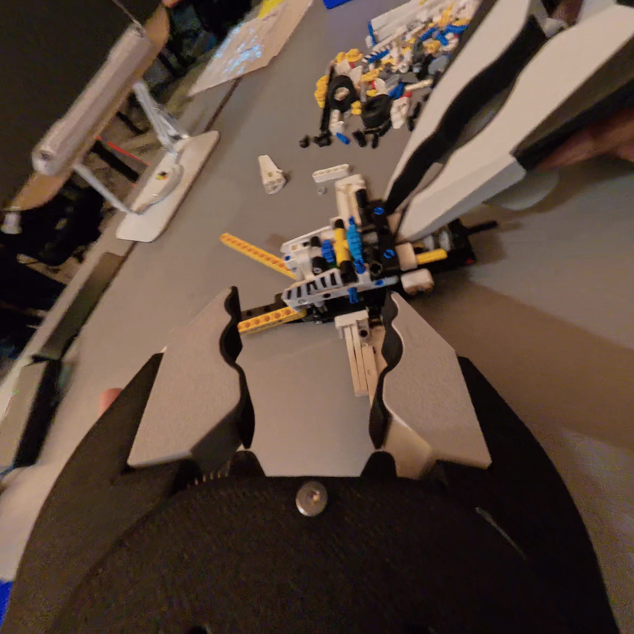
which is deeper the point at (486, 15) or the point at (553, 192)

the point at (553, 192)

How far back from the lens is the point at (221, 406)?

around 7.2 cm

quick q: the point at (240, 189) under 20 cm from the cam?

no

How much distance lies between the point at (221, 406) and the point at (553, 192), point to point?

around 22.0 cm

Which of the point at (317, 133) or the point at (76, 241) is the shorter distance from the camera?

the point at (317, 133)

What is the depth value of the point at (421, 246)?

around 15.4 cm

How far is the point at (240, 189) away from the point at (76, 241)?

around 195.8 cm

